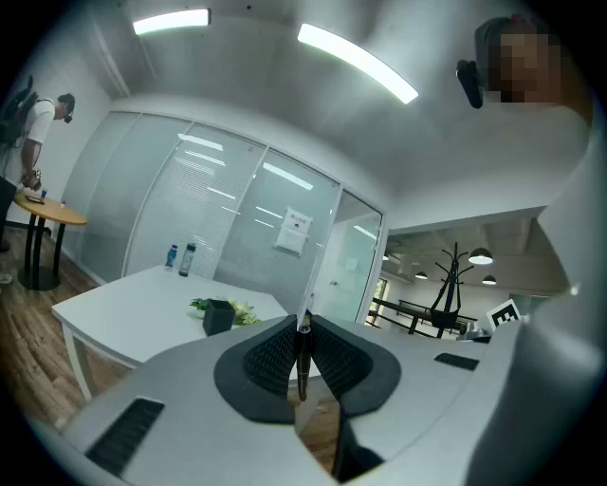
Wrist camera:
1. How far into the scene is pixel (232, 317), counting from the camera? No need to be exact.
48 cm.
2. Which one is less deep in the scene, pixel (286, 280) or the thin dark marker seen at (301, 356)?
The thin dark marker seen at (301, 356).
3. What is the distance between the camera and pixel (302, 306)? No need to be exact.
166 cm.
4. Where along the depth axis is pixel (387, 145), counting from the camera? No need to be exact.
196 cm.
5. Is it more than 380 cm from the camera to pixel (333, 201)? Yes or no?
No.
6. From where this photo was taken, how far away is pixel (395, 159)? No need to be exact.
214 cm.
